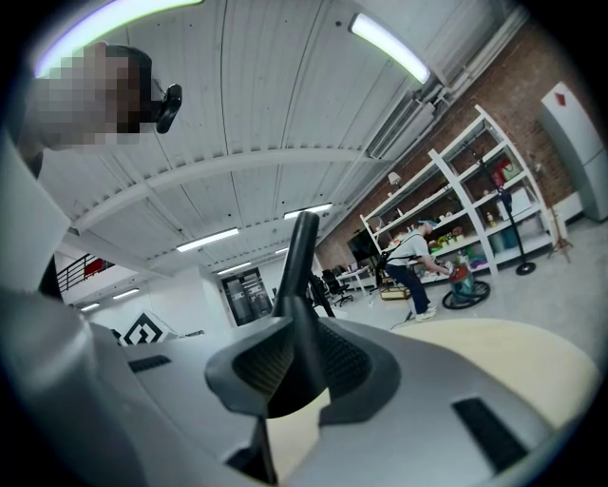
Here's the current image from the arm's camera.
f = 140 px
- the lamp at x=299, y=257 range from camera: 0.5 ft
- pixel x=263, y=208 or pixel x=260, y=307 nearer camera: pixel x=263, y=208
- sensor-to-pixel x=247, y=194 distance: 7.6 ft
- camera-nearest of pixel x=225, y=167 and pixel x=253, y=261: pixel x=225, y=167
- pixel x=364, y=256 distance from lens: 12.4 ft
